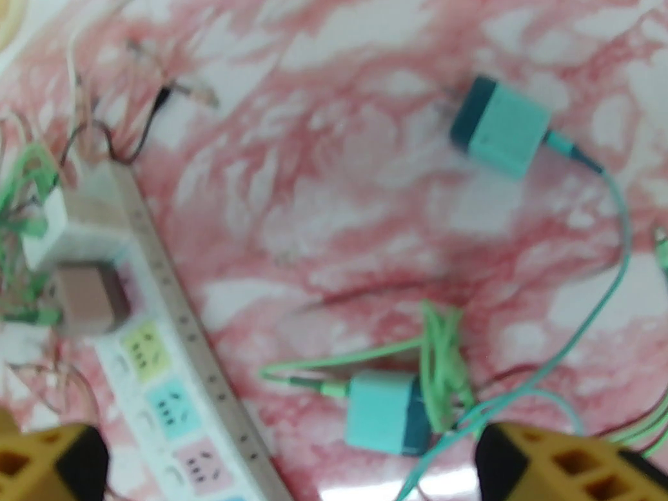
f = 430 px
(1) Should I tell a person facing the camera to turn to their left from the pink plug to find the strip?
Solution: yes
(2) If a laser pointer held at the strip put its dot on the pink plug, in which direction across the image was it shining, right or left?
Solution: left
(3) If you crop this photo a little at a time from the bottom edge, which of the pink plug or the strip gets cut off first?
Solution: the strip
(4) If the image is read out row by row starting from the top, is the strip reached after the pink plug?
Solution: yes
